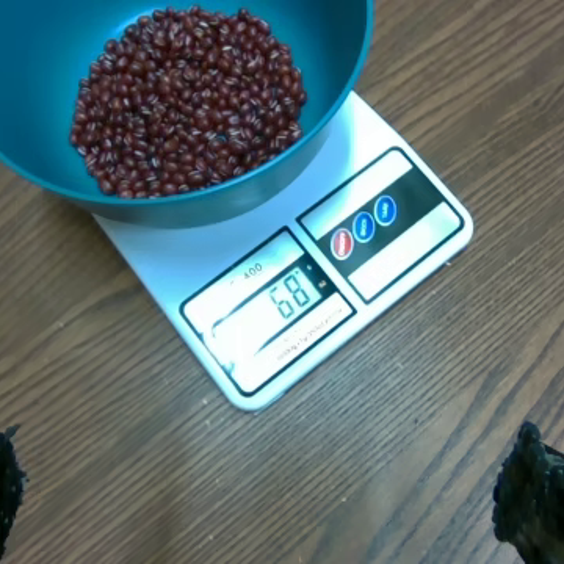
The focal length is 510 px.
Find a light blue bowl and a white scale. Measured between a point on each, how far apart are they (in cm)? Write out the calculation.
Light blue bowl: pixel (27, 41), depth ≈ 23.5 cm
White scale: pixel (320, 257), depth ≈ 25.3 cm
Difference in the image plane ≈ 17.0 cm
Depth difference = 25.3 − 23.5 = 1.8 cm
Distance = √(difference in the image plane² + depth difference²) = √(17.0² + 1.8²) = 17.1 cm
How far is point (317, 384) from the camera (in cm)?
25.2
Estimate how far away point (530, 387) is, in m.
0.246
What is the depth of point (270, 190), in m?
0.206
